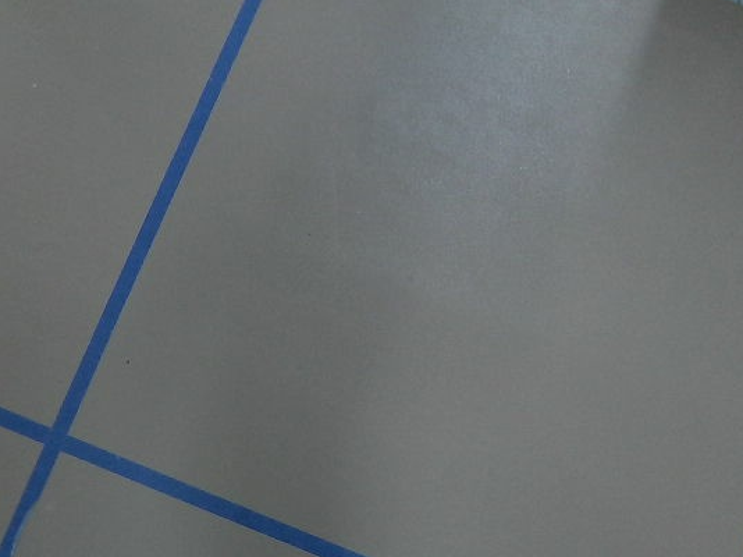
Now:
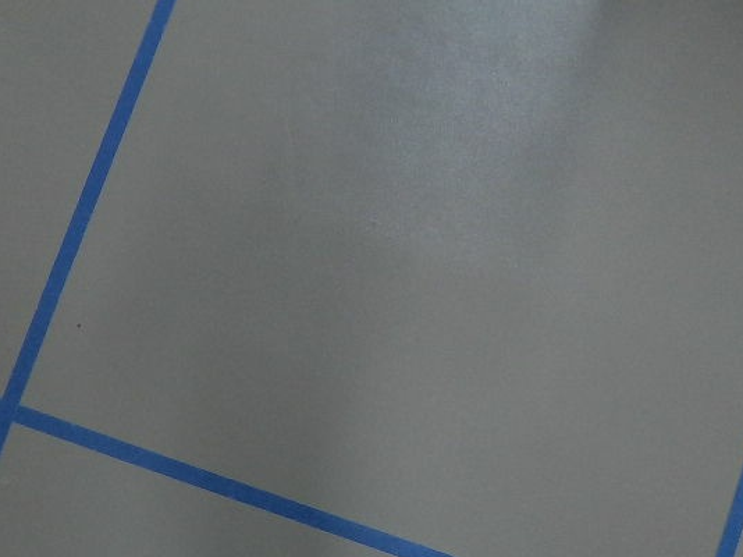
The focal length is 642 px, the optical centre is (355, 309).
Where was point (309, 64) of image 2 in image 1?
[357, 125]
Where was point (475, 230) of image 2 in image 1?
[507, 288]
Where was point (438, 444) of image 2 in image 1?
[465, 492]
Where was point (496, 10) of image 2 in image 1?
[534, 82]
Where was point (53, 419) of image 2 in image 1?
[99, 450]
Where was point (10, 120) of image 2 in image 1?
[73, 165]
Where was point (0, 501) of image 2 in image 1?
[44, 527]
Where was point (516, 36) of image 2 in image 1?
[553, 107]
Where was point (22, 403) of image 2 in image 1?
[71, 433]
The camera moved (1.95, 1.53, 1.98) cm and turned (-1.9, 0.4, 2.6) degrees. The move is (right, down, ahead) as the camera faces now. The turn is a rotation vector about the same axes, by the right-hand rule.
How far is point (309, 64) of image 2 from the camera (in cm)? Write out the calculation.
Match in image 1: (357, 125)
Lens distortion: small
Corrected for the turn = (357, 125) rotated by (1.9, -0.4, -2.6) degrees = (344, 102)
Parallax in y = 102 - 64 = 38 px
Pixels from centre = 102 - 309 = -207 px
Depth = (focal length * move down - pixels from centre * move ahead) / parallax = (642 * 1.53 - (-207) * 1.98) / 38 = (982.26 - (-409.86)) / 38 = 1392.12 / 38 = 36.6 cm
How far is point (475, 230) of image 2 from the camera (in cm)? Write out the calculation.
Match in image 1: (507, 288)
Lens distortion: small
Corrected for the turn = (507, 288) rotated by (1.9, -0.4, -2.6) degrees = (501, 260)
Parallax in y = 260 - 230 = 30 px
Pixels from centre = 260 - 309 = -49 px
Depth = (focal length * move down - pixels from centre * move ahead) / parallax = (642 * 1.53 - (-49) * 1.98) / 30 = (982.26 - (-97.02)) / 30 = 1079.28 / 30 = 36.0 cm
